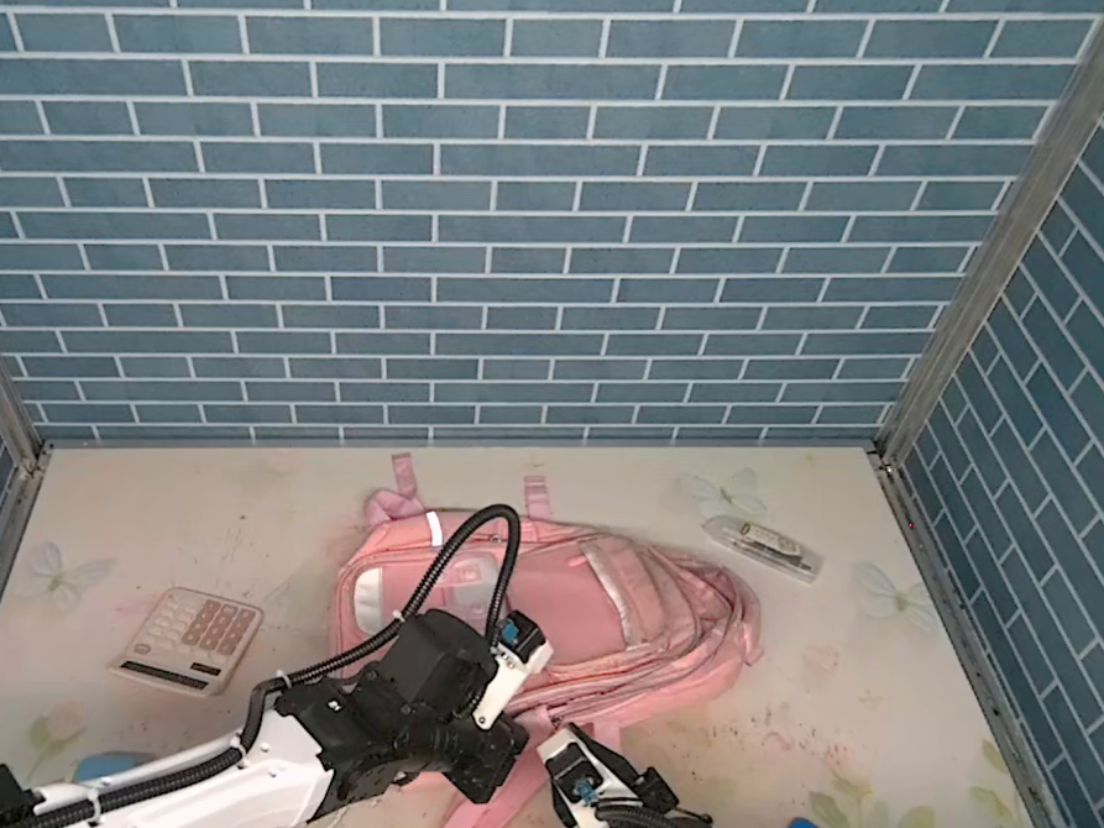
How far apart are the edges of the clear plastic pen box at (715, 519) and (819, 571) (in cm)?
13.6
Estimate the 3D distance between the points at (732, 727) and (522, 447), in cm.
46.8
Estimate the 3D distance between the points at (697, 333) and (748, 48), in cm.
34.0
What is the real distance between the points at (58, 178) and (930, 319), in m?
1.038
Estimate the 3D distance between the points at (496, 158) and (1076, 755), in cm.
86.5
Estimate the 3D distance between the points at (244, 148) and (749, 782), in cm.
83.8
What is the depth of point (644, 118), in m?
0.922
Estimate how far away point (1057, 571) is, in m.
0.963
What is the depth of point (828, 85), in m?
0.906
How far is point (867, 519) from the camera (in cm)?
117.4
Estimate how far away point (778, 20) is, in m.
0.854
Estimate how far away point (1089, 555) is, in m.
0.914
